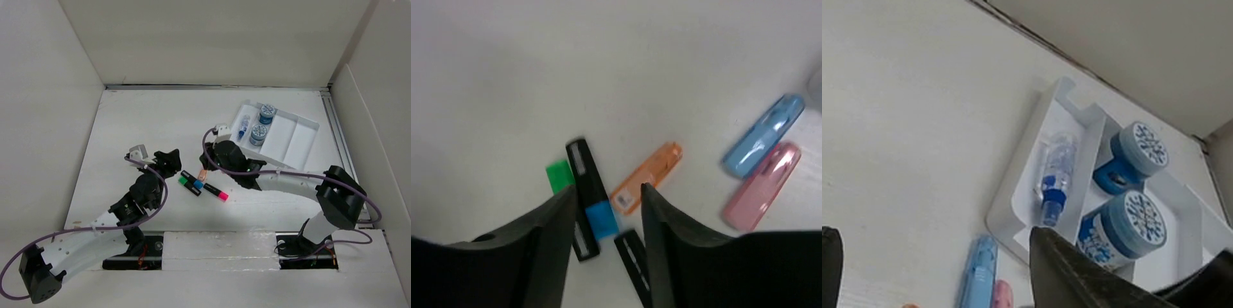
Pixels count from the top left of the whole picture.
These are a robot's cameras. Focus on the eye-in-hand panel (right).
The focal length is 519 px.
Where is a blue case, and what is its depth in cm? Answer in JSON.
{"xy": [979, 280], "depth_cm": 42.0}
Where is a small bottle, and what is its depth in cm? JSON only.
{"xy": [1055, 175], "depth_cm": 53.3}
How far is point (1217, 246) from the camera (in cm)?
70.5
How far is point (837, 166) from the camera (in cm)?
40.7
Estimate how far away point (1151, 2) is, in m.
0.71
